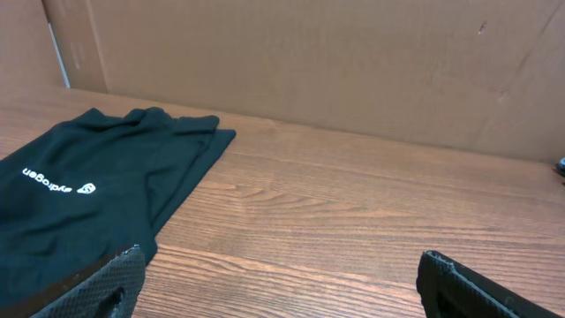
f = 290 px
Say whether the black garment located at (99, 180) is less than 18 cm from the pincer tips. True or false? false
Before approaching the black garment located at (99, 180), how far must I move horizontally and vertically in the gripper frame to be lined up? 23.2 cm left, then 10.9 cm down
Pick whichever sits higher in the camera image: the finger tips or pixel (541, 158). pixel (541, 158)
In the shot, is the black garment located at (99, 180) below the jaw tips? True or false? false
